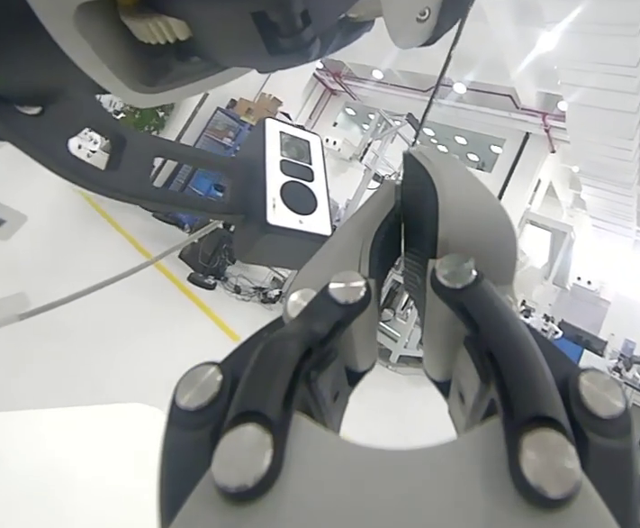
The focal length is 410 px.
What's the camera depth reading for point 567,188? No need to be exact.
632 centimetres
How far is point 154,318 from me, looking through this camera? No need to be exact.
285 centimetres
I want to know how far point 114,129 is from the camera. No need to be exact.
16 centimetres
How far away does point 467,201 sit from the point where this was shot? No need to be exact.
9 centimetres
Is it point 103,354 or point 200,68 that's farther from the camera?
point 103,354
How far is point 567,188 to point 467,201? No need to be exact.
770 centimetres
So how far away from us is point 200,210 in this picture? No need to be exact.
18 centimetres
